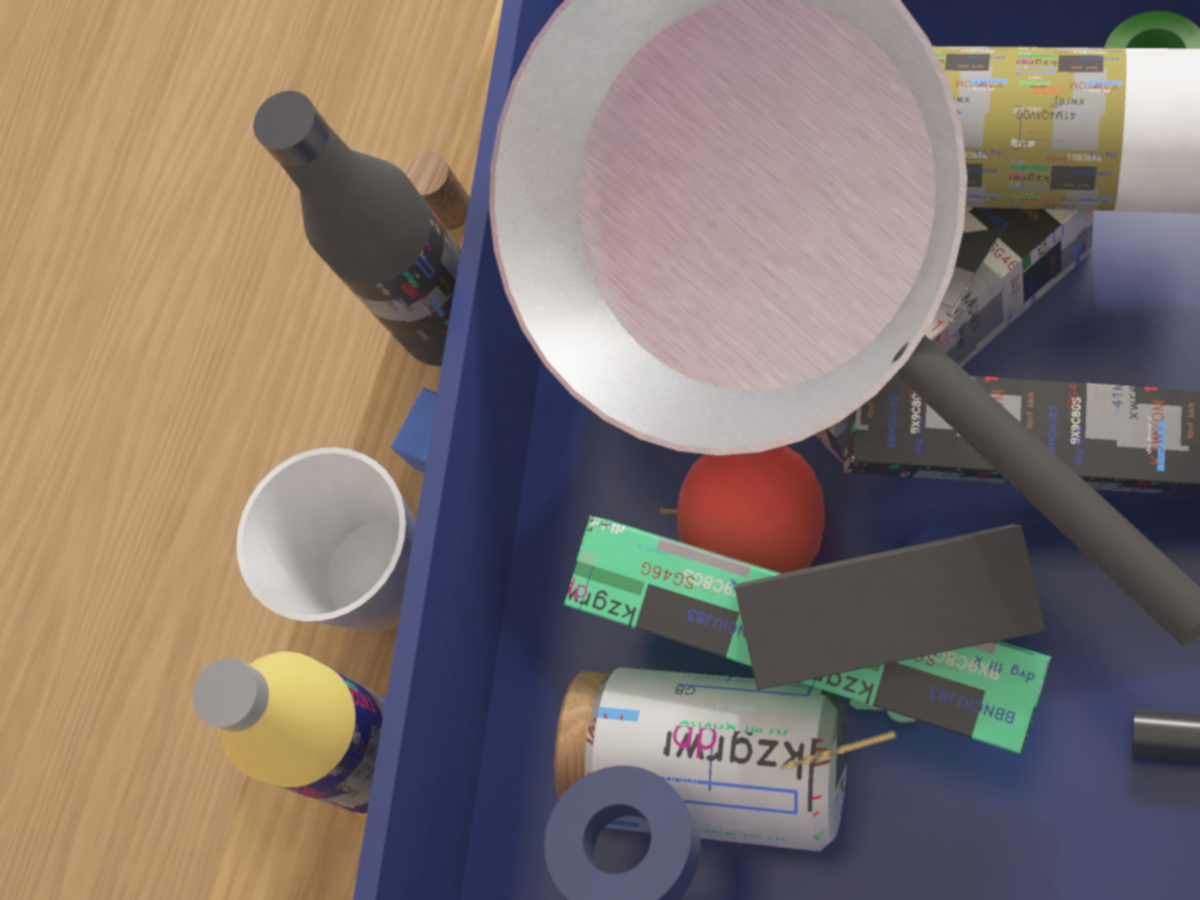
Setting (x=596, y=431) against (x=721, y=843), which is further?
(x=596, y=431)

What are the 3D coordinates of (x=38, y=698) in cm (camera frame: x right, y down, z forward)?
(-65.3, 28.9, 200.6)

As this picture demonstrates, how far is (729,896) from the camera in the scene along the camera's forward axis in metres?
0.848

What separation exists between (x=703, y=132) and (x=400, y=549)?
0.833 ft

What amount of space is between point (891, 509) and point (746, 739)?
16.5 centimetres

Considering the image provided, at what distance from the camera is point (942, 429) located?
31.70 inches

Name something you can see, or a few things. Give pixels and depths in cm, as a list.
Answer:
- cylinder [439, 188]: 97.1 cm
- jar [714, 750]: 79.5 cm

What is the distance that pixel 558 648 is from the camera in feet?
2.988

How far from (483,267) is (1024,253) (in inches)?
10.57

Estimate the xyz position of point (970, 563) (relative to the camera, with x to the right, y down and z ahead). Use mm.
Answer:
(161, 49, 749)

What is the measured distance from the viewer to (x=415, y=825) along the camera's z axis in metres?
0.814

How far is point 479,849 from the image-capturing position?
88.6 cm

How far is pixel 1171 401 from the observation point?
2.635 ft

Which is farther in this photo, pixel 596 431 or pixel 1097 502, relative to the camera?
pixel 596 431

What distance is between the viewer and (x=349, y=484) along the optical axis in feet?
3.016

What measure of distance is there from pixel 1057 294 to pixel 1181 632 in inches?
10.83

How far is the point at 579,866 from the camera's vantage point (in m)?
0.771

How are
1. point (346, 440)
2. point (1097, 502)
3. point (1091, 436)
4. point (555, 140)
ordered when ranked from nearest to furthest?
point (1097, 502)
point (1091, 436)
point (555, 140)
point (346, 440)
